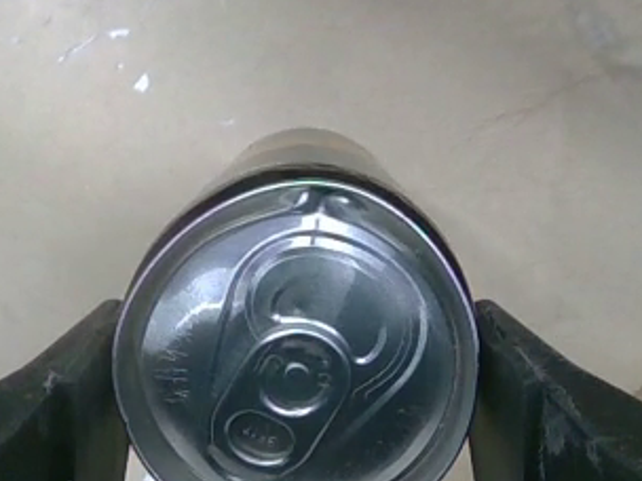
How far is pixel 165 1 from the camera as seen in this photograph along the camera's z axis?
329 millimetres

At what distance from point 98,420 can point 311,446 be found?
0.031 metres

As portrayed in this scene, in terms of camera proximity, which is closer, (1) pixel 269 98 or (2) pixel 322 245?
(2) pixel 322 245

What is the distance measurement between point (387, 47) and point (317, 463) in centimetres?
24.2

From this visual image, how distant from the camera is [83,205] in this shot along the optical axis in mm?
336

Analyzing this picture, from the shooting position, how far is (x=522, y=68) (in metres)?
0.338

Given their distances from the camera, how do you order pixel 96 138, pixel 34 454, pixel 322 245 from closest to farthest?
pixel 34 454
pixel 322 245
pixel 96 138

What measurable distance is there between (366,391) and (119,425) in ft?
0.122

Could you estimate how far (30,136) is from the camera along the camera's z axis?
33.2 cm

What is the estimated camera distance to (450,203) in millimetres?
343

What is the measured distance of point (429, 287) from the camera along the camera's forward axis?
119mm

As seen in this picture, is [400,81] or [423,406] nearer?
[423,406]

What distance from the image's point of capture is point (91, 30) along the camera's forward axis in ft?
1.078

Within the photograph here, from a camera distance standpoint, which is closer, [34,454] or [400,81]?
[34,454]

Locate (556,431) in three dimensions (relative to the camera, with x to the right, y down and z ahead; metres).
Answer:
(0.025, 0.021, 0.090)

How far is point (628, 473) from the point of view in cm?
7.4

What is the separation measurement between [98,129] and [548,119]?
0.183m

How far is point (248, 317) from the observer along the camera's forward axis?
118 millimetres

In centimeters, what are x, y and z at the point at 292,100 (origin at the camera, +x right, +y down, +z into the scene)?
(-1.2, -5.7, 33.5)

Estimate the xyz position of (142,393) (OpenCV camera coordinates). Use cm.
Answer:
(-2.6, 2.2, 12.0)

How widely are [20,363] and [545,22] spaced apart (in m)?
0.258

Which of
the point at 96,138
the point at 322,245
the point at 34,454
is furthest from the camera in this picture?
the point at 96,138

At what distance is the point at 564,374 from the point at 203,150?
0.248 metres
